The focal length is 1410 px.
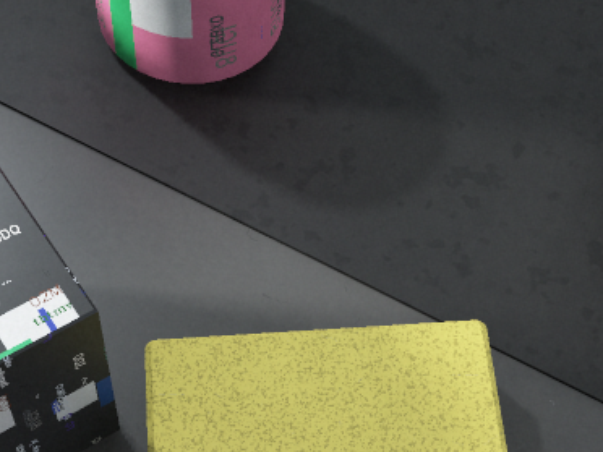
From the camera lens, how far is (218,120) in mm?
512

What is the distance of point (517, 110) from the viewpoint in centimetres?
52.0

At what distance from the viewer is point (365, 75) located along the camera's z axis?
526 mm

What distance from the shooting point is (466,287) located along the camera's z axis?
0.480m

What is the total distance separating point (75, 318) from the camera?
38.1cm

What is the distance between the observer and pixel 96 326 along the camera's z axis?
0.389m

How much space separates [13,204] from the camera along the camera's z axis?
39.9 centimetres

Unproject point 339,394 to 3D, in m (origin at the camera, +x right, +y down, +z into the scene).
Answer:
(0.011, 0.051, 0.425)

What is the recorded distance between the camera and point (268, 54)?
1.736ft

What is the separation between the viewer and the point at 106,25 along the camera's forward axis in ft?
1.677
